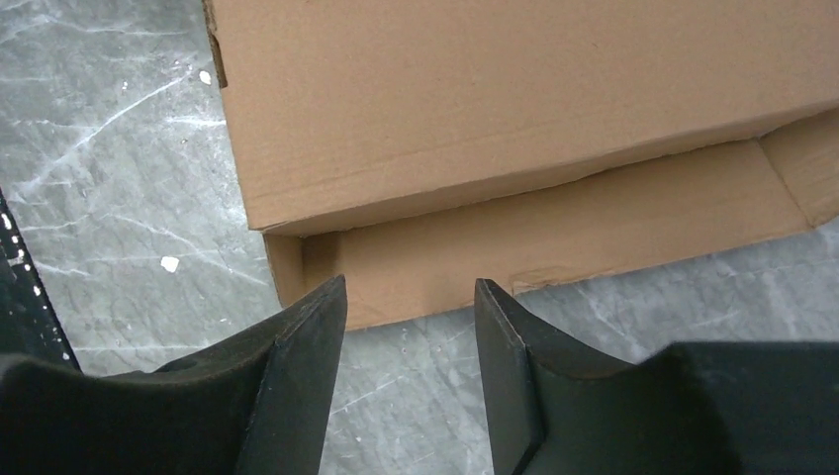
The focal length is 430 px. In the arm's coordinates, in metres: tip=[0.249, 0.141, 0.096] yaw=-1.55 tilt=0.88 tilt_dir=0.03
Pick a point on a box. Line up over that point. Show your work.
Box: at (452, 129)
Where the gripper would land: (419, 274)
Error right in the picture ≈ 0.015 m
Error up in the picture ≈ 0.062 m
Picture right, in the arm's axes = (cos(yaw), sin(yaw)) = (cos(-1.55), sin(-1.55)) = (0.021, -1.000)
Picture up, in the arm's axes = (-sin(yaw), cos(yaw)) = (1.000, 0.021)
Move = error right × picture right + error up × picture up = 0.015 × (0.021, -1.000) + 0.062 × (1.000, 0.021) = (0.062, -0.014) m
Goal = tip + move = (0.249, 0.141) + (0.062, -0.014) = (0.311, 0.127) m
Distance to move = √(0.062² + (-0.014)²) = 0.064 m
Lined up to begin with (within 0.02 m)? 0.064 ≥ 0.02, so no
